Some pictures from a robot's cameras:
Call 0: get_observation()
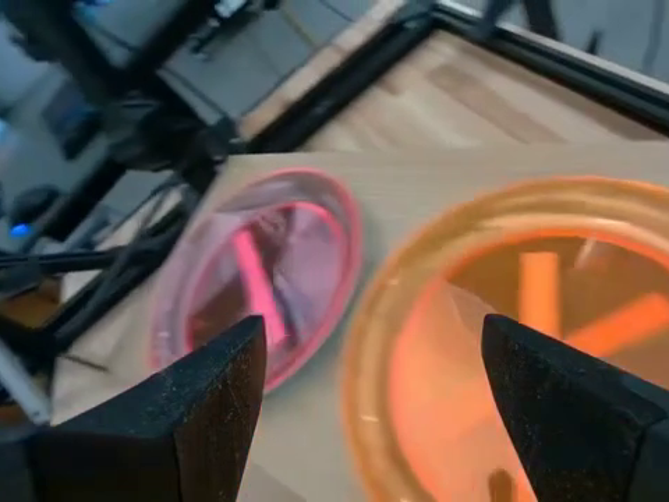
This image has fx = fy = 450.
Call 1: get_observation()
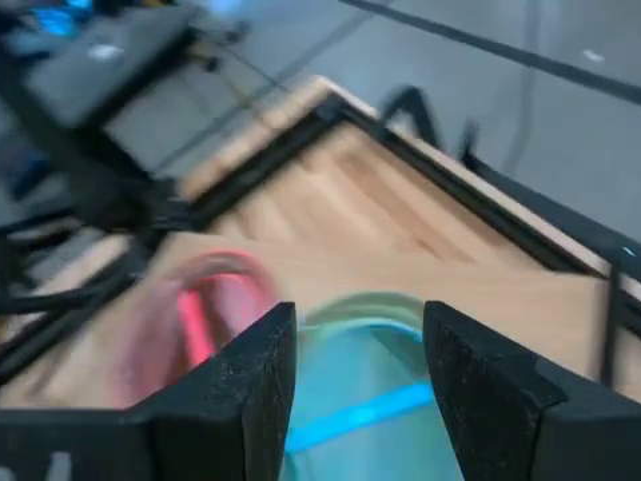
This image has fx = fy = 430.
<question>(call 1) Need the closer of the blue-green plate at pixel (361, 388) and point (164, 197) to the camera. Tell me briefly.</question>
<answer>The blue-green plate at pixel (361, 388) is nearer.</answer>
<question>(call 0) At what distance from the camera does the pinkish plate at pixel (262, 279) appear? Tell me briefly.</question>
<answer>Its depth is about 27.9cm.</answer>
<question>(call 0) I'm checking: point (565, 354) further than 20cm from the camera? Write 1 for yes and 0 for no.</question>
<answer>0</answer>
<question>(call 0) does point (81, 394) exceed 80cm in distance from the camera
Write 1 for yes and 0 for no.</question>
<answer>0</answer>
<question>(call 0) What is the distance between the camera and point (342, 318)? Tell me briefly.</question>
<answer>23.1cm.</answer>
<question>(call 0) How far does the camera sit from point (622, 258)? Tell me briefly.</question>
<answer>It's roughly 17.6cm from the lens.</answer>
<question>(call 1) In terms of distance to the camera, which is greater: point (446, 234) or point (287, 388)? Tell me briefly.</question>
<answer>point (446, 234)</answer>
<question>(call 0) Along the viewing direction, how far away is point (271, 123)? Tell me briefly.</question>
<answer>The depth is 65.7cm.</answer>
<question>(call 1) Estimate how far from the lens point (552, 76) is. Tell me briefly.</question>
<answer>162.5cm from the camera.</answer>
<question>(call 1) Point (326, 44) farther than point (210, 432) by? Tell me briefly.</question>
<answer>It's 249.5cm deeper.</answer>
